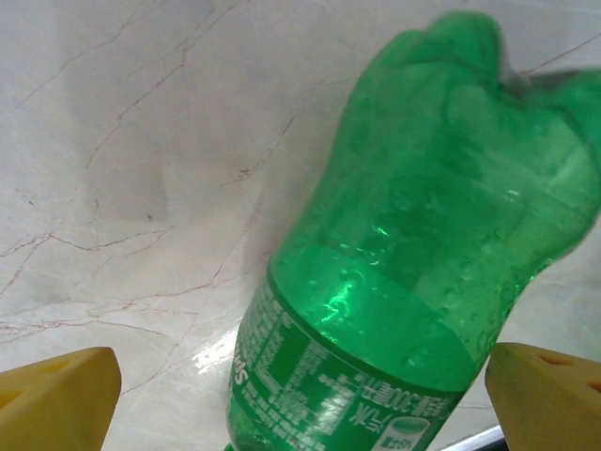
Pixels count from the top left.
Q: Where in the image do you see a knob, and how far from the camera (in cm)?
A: Not in this picture.
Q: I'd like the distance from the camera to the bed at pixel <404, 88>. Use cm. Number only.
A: Bed not visible.
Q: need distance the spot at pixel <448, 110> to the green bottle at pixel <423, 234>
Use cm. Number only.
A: 3.4
